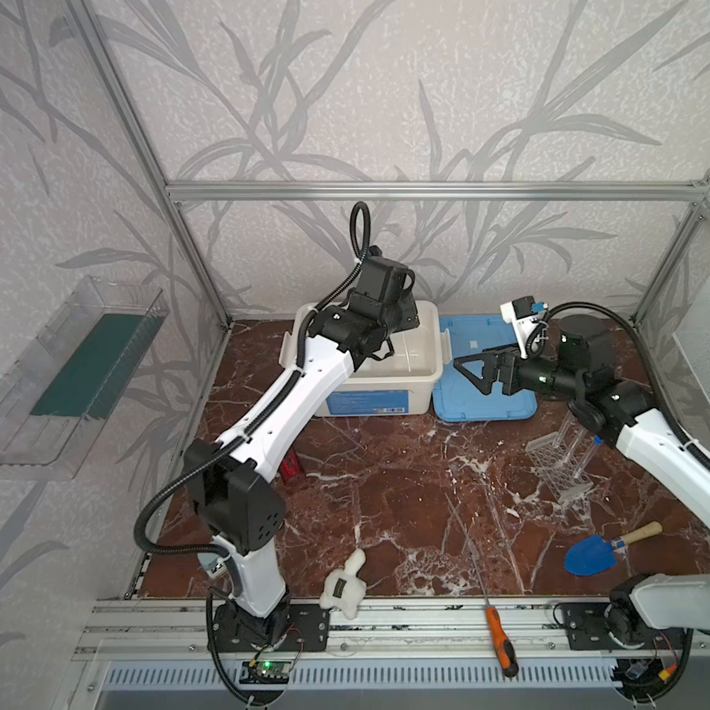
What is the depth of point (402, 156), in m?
0.93
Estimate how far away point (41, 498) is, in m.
0.68
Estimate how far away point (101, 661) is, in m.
0.73
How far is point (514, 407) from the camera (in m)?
1.05
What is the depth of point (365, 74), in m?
0.81
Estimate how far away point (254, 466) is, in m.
0.46
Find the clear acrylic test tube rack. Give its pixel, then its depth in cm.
(564, 459), 93.8 cm
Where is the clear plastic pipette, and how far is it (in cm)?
(472, 546), 84.0 cm
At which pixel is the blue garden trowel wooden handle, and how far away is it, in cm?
(591, 555), 84.1 cm
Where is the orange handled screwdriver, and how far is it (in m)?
(505, 653), 0.706 m
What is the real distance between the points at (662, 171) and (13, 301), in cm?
121.5
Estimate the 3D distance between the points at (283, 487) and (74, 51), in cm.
85.8
